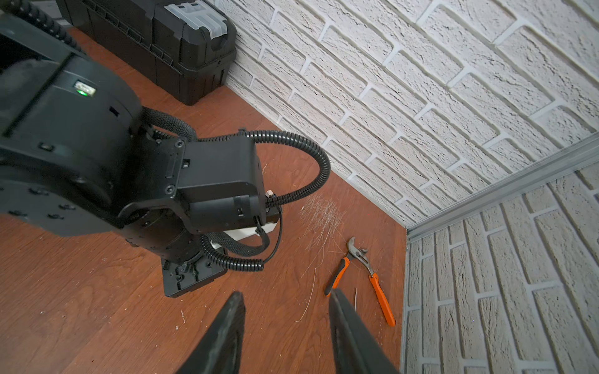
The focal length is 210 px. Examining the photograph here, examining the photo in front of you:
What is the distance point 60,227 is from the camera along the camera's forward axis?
0.118 meters

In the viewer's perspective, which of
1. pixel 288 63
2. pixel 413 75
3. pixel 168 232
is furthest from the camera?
pixel 288 63

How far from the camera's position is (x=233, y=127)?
609mm

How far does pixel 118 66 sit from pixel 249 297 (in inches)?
24.50

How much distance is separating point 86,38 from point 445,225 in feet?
3.642

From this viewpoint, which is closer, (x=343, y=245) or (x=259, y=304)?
(x=259, y=304)

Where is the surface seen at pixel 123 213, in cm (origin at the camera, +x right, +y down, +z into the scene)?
(-9.7, 1.6, 12.2)

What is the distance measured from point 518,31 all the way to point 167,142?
0.610 metres

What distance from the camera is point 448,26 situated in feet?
1.392

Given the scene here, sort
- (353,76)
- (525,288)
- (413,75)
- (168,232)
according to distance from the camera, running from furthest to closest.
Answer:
(353,76) > (413,75) > (525,288) > (168,232)

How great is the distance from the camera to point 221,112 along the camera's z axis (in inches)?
24.36

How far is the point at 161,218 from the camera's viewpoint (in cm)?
14.3

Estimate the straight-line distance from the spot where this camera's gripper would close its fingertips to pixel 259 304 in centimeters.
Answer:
35.9

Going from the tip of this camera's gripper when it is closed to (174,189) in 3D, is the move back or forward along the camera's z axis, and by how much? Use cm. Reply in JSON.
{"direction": "forward", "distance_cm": 2.6}

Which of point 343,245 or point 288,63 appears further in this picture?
point 288,63

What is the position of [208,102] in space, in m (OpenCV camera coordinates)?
(-0.238, -0.221, 0.613)

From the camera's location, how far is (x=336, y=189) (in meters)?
0.665

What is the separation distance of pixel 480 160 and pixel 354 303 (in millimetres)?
464

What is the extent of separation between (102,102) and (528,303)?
598 mm

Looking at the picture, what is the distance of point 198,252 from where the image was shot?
21.4 centimetres

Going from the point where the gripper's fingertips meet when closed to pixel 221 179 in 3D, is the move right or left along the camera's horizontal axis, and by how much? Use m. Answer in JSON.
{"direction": "left", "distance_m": 0.041}

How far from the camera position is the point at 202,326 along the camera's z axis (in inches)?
13.85

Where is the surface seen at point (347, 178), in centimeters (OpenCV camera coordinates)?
(20.4, -1.8, 74.5)

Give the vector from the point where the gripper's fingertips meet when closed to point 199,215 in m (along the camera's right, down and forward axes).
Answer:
(-0.058, -0.032, 0.039)

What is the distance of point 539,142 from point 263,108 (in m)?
0.707

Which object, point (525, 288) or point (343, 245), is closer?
point (525, 288)

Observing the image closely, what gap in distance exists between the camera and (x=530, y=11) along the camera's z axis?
1.213 feet
